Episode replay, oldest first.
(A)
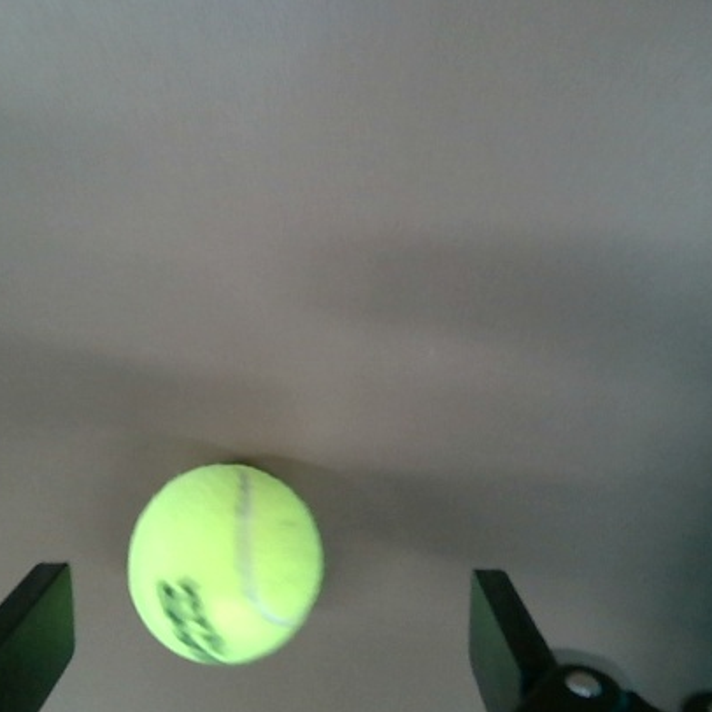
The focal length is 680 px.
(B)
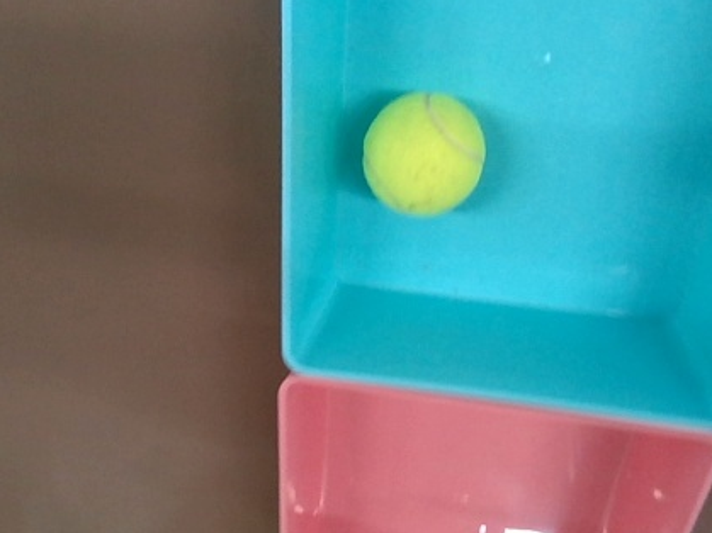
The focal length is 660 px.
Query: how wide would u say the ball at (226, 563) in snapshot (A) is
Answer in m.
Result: Approximately 0.066 meters
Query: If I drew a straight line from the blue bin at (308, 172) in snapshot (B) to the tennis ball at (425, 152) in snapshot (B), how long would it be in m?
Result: Approximately 0.060 meters
